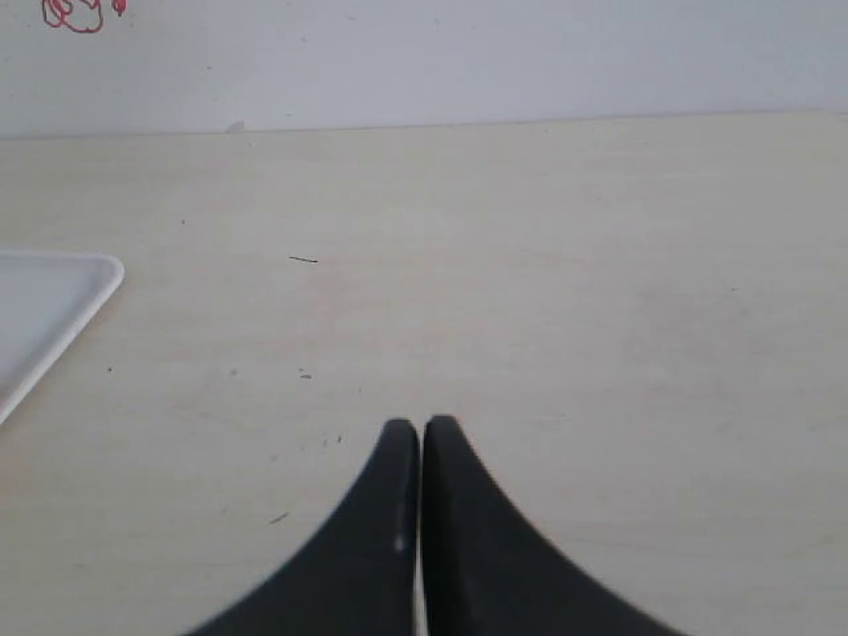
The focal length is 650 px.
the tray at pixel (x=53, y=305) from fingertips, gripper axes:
9.7 in left, 3.7 in down, 12.5 in forward
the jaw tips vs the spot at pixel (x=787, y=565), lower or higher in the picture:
higher
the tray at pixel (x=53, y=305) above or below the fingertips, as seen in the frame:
above
